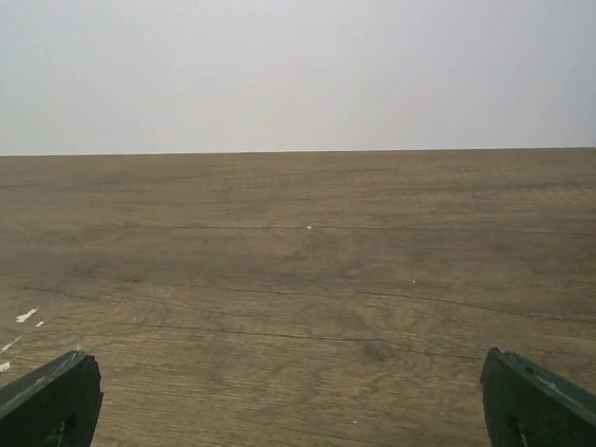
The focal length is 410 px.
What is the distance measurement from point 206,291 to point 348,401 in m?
0.130

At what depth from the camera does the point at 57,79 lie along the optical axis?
1.613 feet

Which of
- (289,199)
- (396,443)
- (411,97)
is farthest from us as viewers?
(411,97)

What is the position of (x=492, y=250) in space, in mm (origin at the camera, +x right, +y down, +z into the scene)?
(150, 21, 321)

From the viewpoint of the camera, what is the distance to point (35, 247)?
356mm

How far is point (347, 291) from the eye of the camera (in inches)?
11.44

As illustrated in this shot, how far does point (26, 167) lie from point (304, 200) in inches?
14.76

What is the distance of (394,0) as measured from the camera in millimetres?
415

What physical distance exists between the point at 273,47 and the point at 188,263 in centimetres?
26.3

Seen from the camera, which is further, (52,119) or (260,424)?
(52,119)

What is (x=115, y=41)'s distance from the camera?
461 millimetres

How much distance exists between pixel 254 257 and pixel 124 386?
5.33 inches

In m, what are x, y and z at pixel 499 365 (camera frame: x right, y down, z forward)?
(0.043, 0.031, 0.089)

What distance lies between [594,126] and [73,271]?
0.545 meters

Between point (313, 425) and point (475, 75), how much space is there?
39.7 centimetres

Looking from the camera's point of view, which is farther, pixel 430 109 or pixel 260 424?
pixel 430 109

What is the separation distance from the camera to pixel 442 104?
46.5 cm

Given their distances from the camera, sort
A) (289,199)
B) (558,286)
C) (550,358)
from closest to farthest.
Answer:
(550,358)
(558,286)
(289,199)

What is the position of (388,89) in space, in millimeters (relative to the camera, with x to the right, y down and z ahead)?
(100, -149, 462)

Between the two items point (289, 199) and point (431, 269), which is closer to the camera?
point (431, 269)

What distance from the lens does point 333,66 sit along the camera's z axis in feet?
1.491

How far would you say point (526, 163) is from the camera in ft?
1.466

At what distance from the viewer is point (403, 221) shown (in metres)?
0.363
